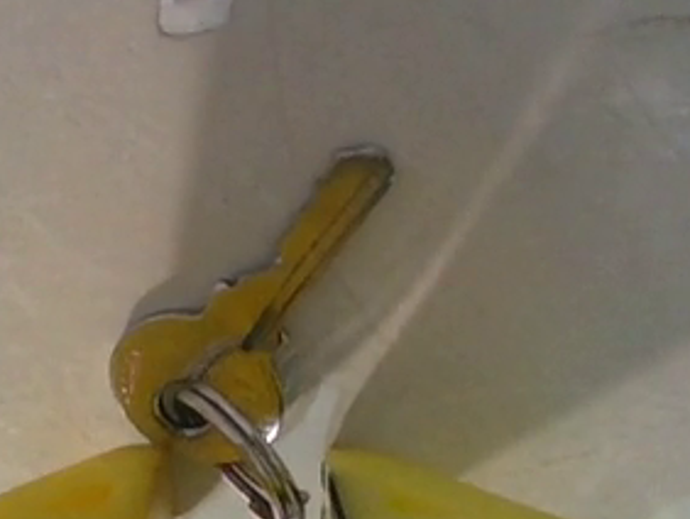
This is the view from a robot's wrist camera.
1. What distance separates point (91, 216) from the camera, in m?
0.078m
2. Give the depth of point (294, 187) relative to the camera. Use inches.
3.1in
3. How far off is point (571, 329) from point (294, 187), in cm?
2.7cm
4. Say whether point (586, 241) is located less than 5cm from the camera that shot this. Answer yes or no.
No
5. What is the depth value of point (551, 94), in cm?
7.4cm
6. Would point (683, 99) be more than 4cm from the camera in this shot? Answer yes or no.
Yes
